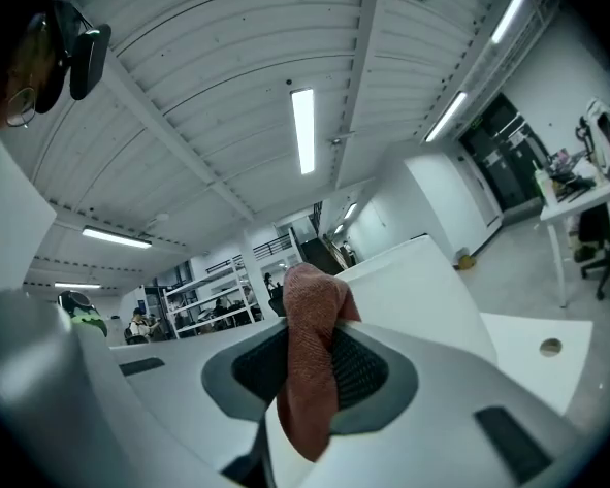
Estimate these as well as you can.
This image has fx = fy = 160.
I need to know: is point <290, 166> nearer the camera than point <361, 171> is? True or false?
true
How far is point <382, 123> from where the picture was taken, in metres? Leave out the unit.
2.1
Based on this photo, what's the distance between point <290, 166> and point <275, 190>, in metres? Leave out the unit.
0.7
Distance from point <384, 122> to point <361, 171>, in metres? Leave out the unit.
1.4
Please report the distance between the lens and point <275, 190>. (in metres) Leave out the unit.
3.0
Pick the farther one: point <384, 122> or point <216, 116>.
point <384, 122>
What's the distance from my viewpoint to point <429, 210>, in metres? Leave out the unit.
2.5
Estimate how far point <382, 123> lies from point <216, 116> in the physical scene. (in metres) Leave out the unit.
2.5
